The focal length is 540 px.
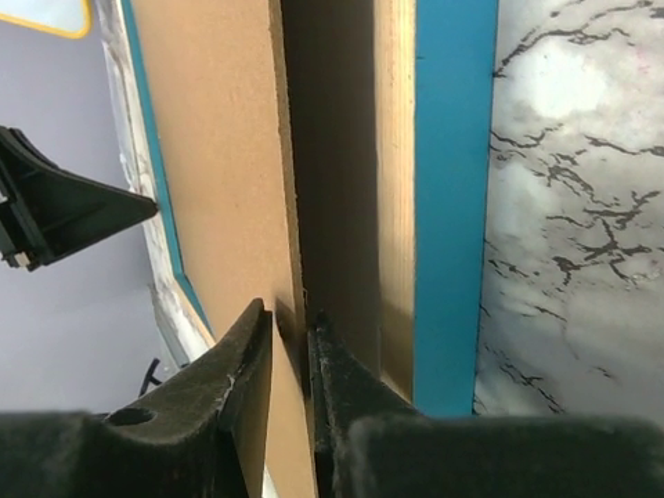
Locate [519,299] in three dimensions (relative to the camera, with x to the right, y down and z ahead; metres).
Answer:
(0.041, 0.011, 0.121)

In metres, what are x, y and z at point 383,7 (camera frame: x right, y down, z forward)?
(0.010, -0.048, 0.107)

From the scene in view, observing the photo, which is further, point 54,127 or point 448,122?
point 54,127

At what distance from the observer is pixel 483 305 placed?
13.2 cm

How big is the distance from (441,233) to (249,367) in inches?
2.00

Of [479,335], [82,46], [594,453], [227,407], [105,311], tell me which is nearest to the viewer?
[594,453]

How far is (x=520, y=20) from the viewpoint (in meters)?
0.103

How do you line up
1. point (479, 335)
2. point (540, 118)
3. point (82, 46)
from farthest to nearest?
1. point (82, 46)
2. point (479, 335)
3. point (540, 118)

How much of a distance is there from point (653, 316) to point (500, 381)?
0.047m

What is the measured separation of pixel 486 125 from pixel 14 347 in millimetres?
798

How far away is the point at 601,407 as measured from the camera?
107 mm

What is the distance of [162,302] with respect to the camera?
700 mm

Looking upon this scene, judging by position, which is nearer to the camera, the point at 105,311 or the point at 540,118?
the point at 540,118

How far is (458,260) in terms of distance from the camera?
0.410 ft

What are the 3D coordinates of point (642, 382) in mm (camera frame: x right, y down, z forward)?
(56, 24, 98)

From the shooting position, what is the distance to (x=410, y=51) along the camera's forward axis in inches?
4.05

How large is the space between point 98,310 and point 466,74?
30.13 inches

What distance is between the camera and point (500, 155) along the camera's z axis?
0.116 meters

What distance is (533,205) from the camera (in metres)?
0.111

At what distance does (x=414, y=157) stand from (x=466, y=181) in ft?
0.050

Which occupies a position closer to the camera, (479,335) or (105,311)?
(479,335)

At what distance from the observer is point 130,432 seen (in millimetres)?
68

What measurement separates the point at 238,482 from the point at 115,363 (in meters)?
0.809
